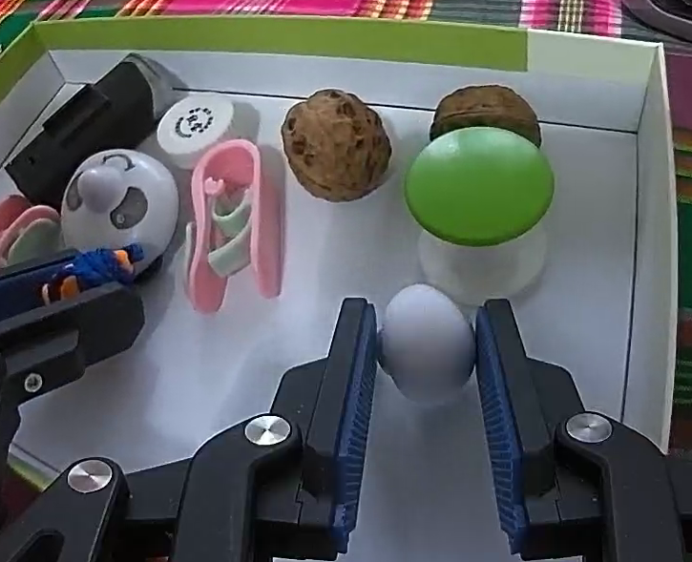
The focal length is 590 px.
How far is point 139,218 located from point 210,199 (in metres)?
0.021

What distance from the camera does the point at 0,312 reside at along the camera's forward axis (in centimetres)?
13.8

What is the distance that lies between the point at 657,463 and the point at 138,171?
0.150m

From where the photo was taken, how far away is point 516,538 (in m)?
0.073

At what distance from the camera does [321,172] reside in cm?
15.4

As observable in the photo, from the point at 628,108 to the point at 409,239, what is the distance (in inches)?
2.93

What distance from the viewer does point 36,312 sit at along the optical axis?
0.125 metres

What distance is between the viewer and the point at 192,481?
0.250 feet

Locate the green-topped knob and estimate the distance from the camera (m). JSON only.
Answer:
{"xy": [477, 187], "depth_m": 0.125}

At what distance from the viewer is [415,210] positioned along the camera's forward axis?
0.127m

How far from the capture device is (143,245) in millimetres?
159

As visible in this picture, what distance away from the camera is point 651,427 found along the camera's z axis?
0.095 metres

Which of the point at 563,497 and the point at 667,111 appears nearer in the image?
the point at 563,497

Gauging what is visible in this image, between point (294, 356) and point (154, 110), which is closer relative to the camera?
point (294, 356)

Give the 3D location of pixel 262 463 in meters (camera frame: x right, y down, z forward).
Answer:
(-0.012, 0.026, 0.080)

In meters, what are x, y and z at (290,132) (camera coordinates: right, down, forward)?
(-0.016, -0.040, 0.157)

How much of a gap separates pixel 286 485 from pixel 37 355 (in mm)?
72

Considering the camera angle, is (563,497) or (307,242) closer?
(563,497)
